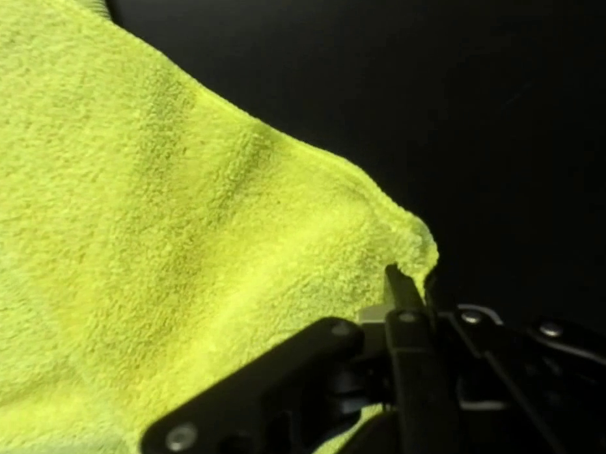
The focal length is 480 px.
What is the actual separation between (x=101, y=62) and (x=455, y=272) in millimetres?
175

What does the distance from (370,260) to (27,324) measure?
0.164 m

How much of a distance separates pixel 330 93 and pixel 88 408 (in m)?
0.182

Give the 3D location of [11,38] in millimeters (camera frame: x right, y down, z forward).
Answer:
(-121, -79, 206)

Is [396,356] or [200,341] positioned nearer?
[396,356]

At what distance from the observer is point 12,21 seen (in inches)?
8.08

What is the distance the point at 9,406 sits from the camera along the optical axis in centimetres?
23.6

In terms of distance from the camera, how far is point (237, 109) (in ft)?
0.652

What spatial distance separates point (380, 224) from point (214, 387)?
0.100m

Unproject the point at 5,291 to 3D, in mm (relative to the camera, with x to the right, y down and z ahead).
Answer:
(-137, 30, 227)

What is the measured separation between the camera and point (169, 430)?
8.8 centimetres

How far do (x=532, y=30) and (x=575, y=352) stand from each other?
14.4cm

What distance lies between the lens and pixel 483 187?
0.669ft

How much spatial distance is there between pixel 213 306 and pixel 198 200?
0.149 ft

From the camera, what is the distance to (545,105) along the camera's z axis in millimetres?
198

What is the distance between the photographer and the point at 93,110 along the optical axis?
204 mm

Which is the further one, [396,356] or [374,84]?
[374,84]

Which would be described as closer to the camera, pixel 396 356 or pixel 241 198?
pixel 396 356

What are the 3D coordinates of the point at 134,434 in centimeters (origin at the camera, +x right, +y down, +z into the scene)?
(-7.2, 8.9, 20.8)

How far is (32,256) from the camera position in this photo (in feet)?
0.698

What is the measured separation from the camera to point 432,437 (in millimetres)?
75
